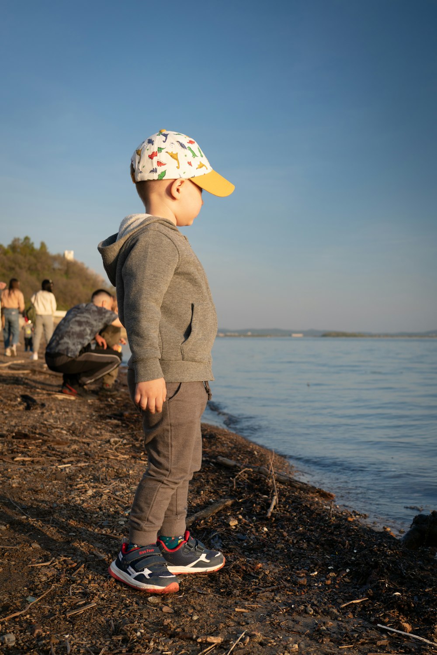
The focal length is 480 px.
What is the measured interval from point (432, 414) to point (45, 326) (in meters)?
9.64

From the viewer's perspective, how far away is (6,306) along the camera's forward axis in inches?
552

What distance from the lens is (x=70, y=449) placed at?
4.54 m

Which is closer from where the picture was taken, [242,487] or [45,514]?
[45,514]

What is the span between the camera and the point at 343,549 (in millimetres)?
2939

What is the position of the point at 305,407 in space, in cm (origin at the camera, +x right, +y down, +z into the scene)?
(187, 172, 1038)

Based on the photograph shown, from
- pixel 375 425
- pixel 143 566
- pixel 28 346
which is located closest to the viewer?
pixel 143 566

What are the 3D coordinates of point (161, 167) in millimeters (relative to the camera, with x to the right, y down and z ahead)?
(-291, -813, 2443)

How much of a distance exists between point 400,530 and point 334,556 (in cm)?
143

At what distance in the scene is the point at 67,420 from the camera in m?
5.92

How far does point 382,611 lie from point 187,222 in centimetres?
213

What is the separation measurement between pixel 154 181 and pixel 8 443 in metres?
3.04

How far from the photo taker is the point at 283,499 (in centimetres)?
372

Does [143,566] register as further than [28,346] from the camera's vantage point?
No

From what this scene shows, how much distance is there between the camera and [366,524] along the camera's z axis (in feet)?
12.9

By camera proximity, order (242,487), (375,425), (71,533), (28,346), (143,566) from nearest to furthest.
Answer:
(143,566) < (71,533) < (242,487) < (375,425) < (28,346)

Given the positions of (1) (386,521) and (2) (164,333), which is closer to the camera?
(2) (164,333)

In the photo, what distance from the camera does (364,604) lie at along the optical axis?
2301 millimetres

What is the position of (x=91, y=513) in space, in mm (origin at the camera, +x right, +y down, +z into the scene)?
(-817, 1204, 3117)

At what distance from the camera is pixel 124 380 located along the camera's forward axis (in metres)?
12.3

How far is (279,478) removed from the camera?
4.21m

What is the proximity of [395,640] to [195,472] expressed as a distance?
2.55 m

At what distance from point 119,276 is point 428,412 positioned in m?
9.28
